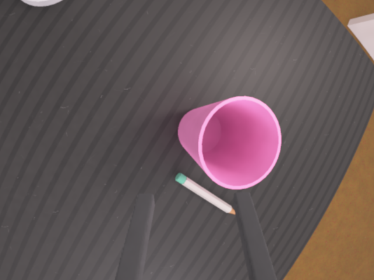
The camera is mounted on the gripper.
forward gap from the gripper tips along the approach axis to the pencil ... 13 centimetres
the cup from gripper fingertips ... 15 centimetres
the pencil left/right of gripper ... right
